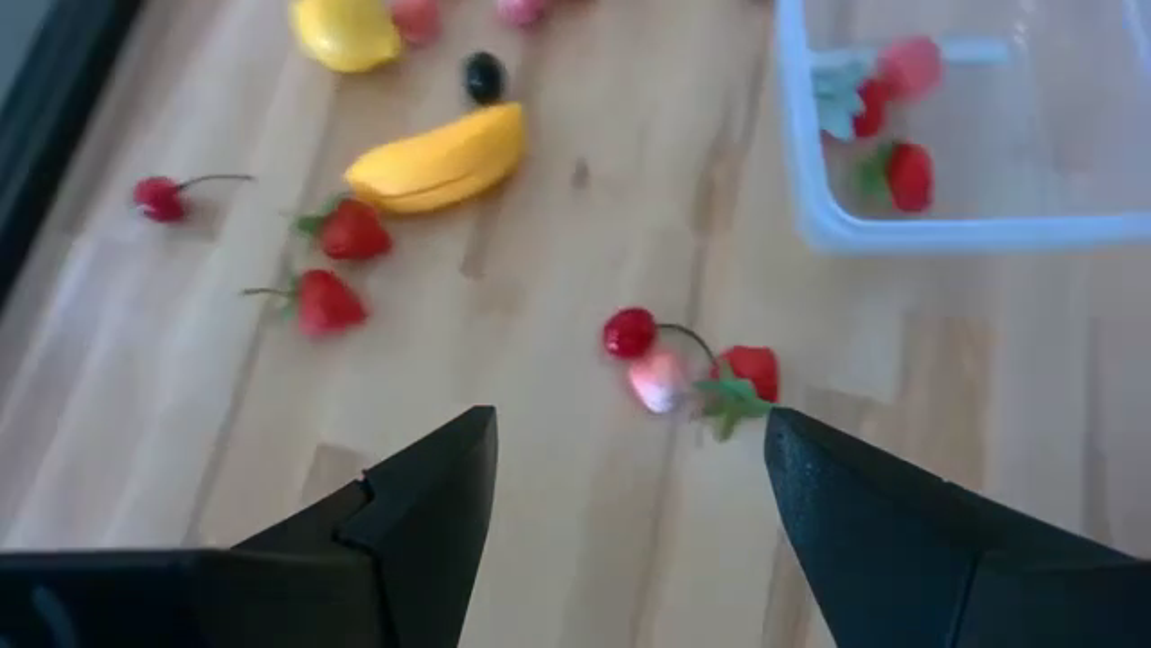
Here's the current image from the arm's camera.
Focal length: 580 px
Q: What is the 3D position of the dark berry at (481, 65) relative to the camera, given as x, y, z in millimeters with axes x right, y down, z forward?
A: (-52, -137, 301)
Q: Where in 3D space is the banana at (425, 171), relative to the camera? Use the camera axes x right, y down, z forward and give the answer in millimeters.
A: (-74, -75, 278)
